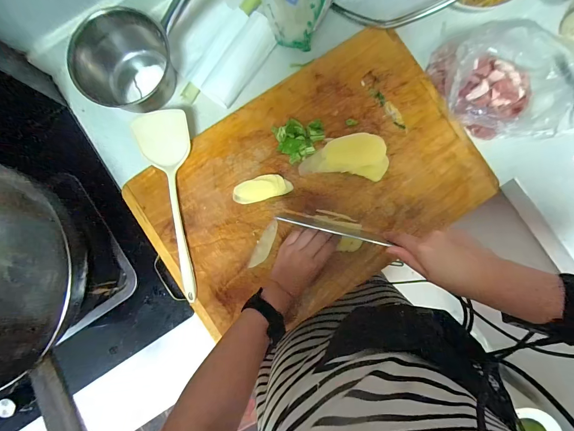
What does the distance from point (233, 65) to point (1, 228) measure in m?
0.47

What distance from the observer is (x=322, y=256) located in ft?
1.36

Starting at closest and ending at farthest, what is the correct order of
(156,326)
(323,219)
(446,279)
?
(446,279) → (323,219) → (156,326)

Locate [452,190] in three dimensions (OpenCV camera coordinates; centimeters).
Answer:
(28.7, -4.3, 48.9)

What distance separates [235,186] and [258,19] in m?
0.30

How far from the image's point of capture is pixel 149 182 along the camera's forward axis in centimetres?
50.3

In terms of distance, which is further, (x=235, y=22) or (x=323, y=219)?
(x=235, y=22)

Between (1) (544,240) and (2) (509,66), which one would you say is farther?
(1) (544,240)

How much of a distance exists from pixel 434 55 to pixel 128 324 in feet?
2.44

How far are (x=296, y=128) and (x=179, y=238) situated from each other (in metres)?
0.27

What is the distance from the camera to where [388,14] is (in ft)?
1.69

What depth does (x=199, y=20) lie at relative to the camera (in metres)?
0.53

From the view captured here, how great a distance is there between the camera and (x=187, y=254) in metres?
0.48

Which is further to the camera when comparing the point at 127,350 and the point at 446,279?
the point at 127,350

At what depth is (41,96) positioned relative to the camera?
19.34 inches

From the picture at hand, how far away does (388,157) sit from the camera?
0.49 meters

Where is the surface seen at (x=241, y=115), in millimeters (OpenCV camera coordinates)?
(-82, -180, 506)

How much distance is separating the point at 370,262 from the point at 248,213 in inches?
8.75

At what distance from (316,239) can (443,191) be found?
0.25 meters

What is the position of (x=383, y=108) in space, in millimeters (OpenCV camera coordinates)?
(169, -186, 491)

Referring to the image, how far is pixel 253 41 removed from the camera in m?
0.50

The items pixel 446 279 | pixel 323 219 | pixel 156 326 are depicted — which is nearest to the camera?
pixel 446 279

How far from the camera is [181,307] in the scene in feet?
1.71
